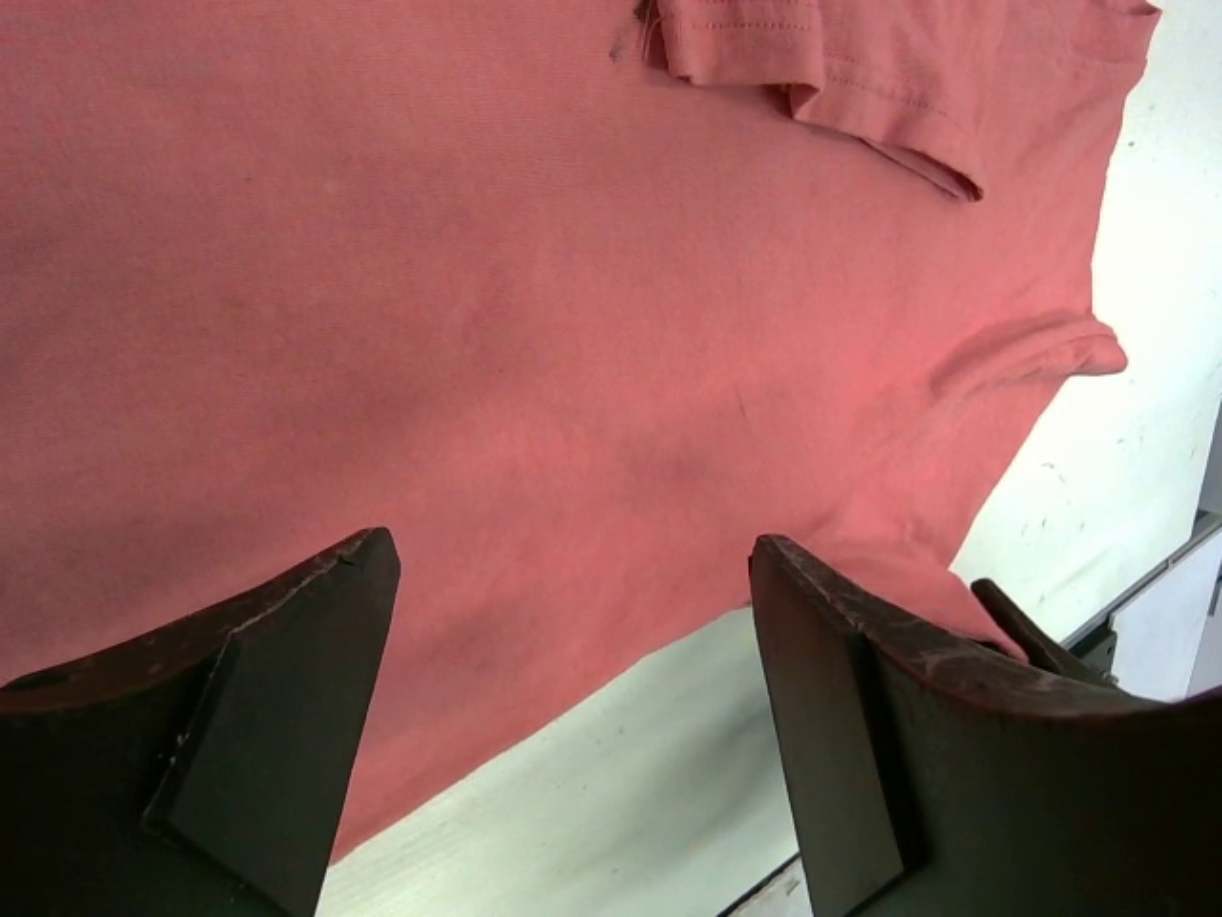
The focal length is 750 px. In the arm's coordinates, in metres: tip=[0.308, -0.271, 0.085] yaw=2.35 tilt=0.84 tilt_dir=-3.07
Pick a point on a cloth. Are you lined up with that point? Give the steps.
Cloth: pixel (478, 285)
Going straight down, the gripper lands at: (438, 475)
Error right in the image ≈ 0.013 m
Error up in the image ≈ 0.049 m
Image right, in the arm's axes = (cos(yaw), sin(yaw)) = (cos(2.35), sin(2.35)) = (-0.703, 0.711)
Image up, in the arm's axes = (-sin(yaw), cos(yaw)) = (-0.711, -0.703)
Move = error right · image right + error up · image up = 0.013 · (-0.703, 0.711) + 0.049 · (-0.711, -0.703) = (-0.044, -0.025) m
New position = tip + move = (0.308, -0.271) + (-0.044, -0.025) = (0.264, -0.296) m
Length of the move = √((-0.044)² + (-0.025)²) = 0.051 m
Lined up (within 0.02 m)? 0.051 ≥ 0.02, so no
